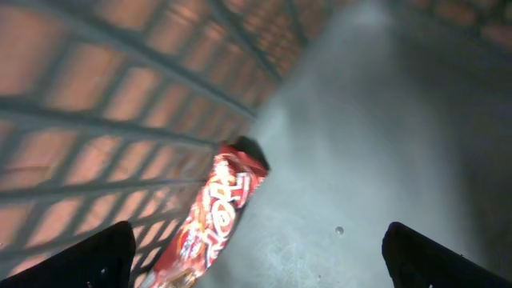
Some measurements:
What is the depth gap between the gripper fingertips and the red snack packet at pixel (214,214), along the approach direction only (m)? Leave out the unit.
0.099
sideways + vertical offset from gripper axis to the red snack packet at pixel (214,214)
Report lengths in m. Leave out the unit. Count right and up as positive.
-0.036, -0.077
